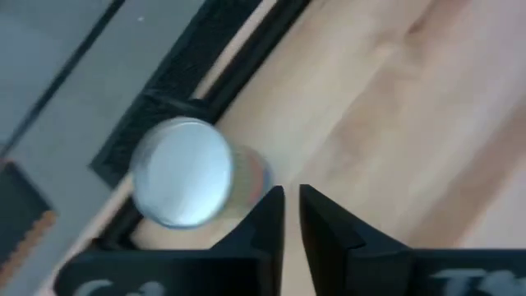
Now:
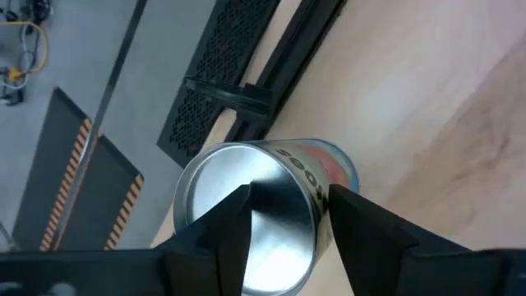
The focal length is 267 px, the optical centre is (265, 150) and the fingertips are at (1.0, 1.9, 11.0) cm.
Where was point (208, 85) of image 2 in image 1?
[164, 94]
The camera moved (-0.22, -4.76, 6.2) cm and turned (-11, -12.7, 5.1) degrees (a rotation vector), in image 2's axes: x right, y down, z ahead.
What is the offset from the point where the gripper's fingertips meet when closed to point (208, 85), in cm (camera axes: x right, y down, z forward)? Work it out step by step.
Match in image 1: (164, 94)
Lens distortion: small
Without the rotation = (164, 94) rotated by (11, 12.7, -5.1) degrees = (217, 49)
Disparity in y = 49 − 85 = -36 px
Pixels from centre = 49 − 150 = -101 px
Depth = (focal length × move down − pixels from centre × move ahead) / disparity = (267 × (-4.76) − (-101) × 6.2) / (-36) = (-1270.92 − (-626.2)) / (-36) = -644.72 / (-36) = 17.9 cm
Right of the camera = (x − centre x) × depth / focal length = (208 − 265) × 17.9 / 267 = -3.8 cm
Down from the camera = (y − centre y) × depth / focal length = (85 − 150) × 17.9 / 267 = -4.4 cm
From the fingertips = (right, down, depth) − fingertips = (-3.8, -4.4, 17.9) − (1.0, 1.9, 11.0) = (-4.8, -6.3, 6.9) cm
Between the fingers? no
